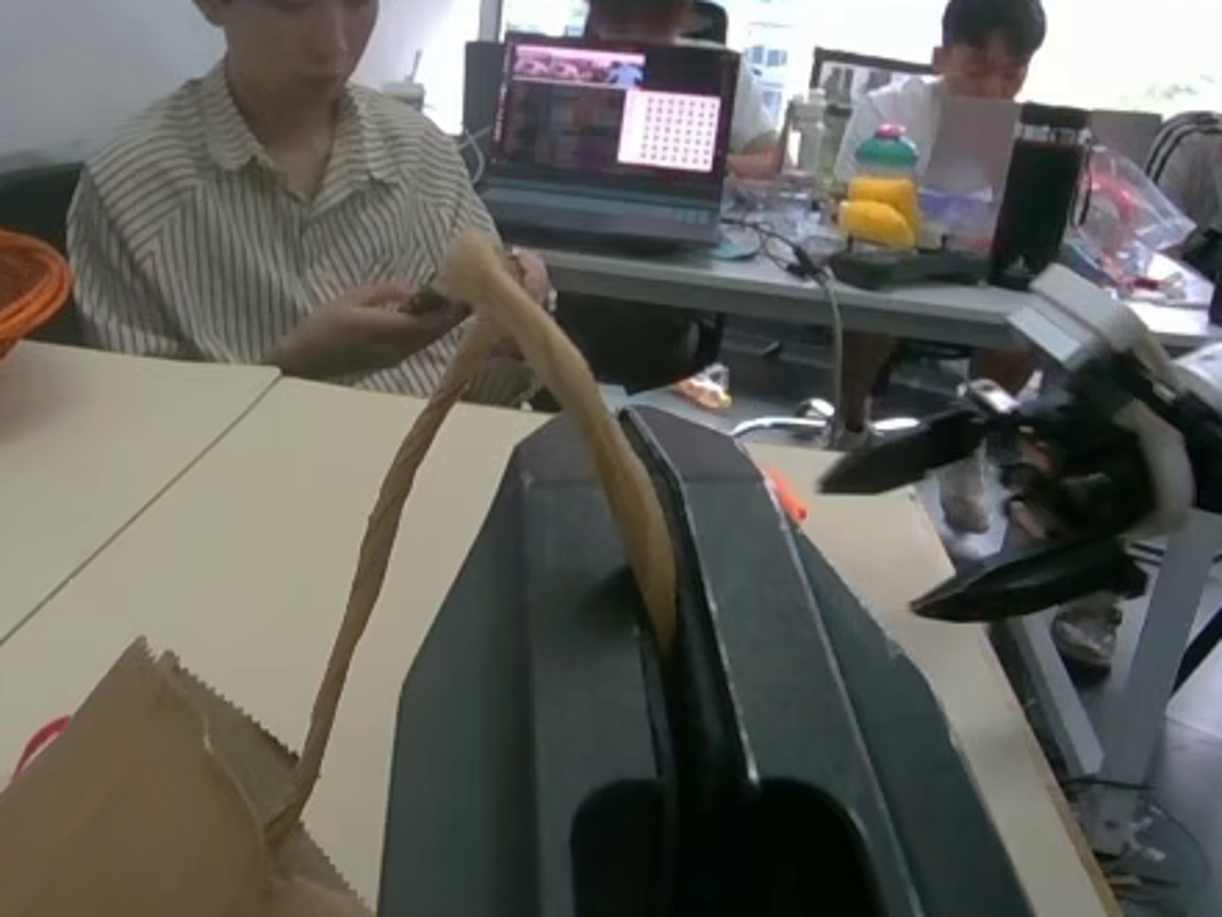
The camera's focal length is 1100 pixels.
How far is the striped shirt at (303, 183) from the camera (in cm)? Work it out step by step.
Real span ≈ 35.9 cm
Edge pixels: (76, 297), (426, 122)
Span in pixels = √((426 − 76)² + (297 − 122)²) = 391 px
Distance from the camera = focal length × real span / span in pixels = 1100 × 35.9 / 391 = 101.0 cm
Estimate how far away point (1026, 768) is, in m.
0.401
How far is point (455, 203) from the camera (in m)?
1.060
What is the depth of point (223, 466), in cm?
63.5
